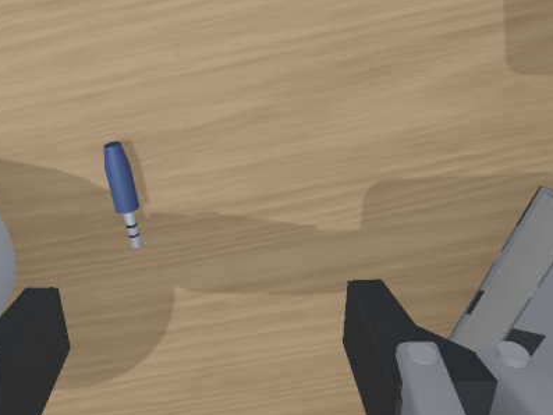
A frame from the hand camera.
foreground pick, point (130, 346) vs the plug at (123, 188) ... the plug at (123, 188)
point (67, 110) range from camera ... 12.6cm
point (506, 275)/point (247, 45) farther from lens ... point (506, 275)
